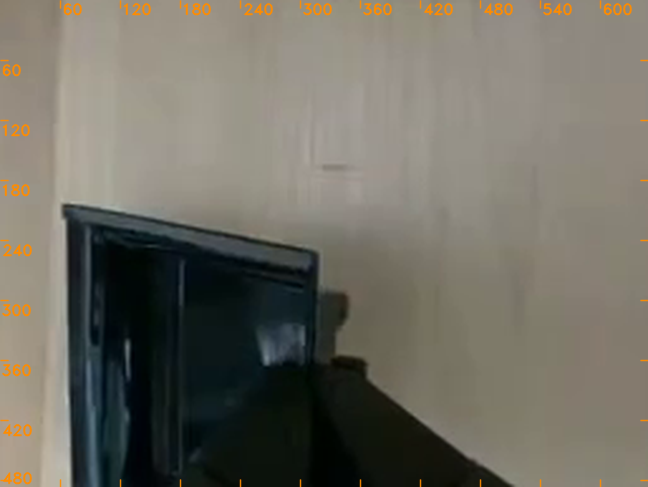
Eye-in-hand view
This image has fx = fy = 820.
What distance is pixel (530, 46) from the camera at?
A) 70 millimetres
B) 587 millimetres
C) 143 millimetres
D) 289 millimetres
C) 143 millimetres
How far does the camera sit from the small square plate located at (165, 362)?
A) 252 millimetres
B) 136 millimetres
B) 136 millimetres
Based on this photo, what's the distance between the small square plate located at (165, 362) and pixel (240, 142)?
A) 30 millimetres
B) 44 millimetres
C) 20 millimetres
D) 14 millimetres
B) 44 millimetres
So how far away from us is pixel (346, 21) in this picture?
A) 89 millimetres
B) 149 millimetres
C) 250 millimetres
B) 149 millimetres
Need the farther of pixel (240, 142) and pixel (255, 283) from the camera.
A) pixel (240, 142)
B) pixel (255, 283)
A) pixel (240, 142)
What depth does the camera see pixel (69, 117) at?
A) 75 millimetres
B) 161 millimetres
B) 161 millimetres
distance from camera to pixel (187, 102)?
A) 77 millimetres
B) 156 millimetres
B) 156 millimetres
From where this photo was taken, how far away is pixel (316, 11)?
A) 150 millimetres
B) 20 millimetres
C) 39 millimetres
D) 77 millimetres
A) 150 millimetres
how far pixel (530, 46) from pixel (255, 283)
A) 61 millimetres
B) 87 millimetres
A) 61 millimetres
